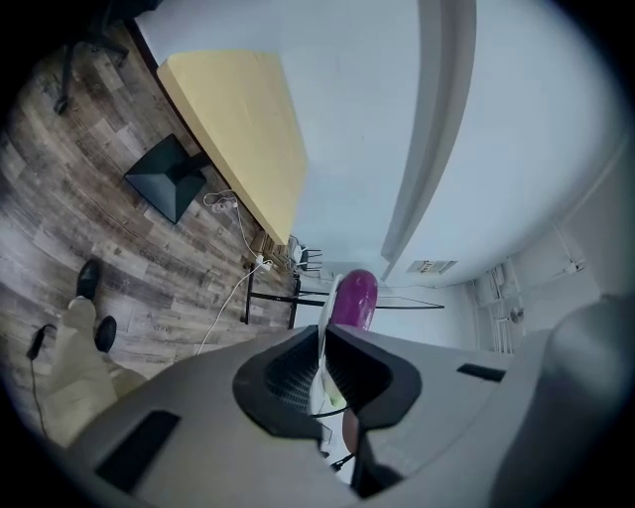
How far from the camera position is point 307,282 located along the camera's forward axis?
8.477ft

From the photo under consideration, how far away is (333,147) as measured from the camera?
741 mm

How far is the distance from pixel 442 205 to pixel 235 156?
110.3cm

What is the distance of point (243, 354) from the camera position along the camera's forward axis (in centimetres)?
6.5

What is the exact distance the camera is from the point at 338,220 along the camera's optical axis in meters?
1.333

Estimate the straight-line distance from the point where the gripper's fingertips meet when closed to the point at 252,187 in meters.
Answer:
0.407

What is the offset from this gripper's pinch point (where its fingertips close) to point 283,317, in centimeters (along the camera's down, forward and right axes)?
(88.3, 198.7, -54.3)

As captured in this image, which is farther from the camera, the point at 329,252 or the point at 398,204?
the point at 329,252

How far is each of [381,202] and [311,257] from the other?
3.965ft

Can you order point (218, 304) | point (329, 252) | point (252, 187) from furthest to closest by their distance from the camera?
1. point (329, 252)
2. point (218, 304)
3. point (252, 187)

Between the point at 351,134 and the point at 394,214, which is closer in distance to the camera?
the point at 351,134

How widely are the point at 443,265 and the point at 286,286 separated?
2.177 metres

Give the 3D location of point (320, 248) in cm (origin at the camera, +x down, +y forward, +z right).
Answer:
(-7.0, 184.3, 2.1)

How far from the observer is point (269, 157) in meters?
0.436

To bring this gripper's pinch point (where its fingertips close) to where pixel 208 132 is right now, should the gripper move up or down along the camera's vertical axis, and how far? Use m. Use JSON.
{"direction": "up", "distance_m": 0.299}

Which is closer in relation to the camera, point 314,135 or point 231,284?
point 314,135

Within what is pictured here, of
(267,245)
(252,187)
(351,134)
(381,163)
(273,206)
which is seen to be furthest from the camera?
(267,245)

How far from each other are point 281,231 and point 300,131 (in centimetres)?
58.4

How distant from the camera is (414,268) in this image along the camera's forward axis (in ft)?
5.632

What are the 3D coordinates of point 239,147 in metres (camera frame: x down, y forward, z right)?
(-0.267, 0.301, -0.199)

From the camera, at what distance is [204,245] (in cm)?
92.2

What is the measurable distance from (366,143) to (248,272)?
4.648 ft

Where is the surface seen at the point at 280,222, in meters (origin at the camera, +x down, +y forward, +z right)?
(-0.117, 0.541, -0.145)

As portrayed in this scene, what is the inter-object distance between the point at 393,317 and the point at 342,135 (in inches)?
91.69

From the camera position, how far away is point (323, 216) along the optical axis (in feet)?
4.311

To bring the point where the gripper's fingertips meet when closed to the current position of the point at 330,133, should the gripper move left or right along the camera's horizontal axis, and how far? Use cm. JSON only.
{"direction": "right", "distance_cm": 5.4}

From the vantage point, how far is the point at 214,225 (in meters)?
1.000
